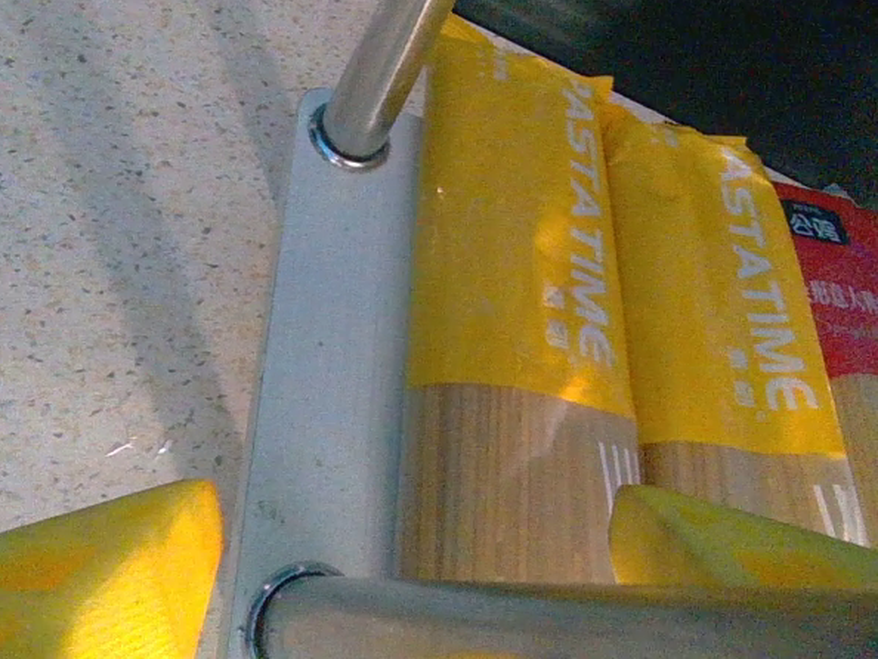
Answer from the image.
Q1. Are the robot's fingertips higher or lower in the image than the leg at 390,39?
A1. In the image, the robot's fingertips appear lower than the leg at 390,39.

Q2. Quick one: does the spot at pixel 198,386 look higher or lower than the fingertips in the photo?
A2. In the photo, the spot at pixel 198,386 appears higher than the fingertips.

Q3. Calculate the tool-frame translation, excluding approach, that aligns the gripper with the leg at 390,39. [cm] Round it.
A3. Shift 1 centimeter to the left and 7 centimeters up.

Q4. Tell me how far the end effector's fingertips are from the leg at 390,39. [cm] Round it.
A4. Distance is 13 centimeters.

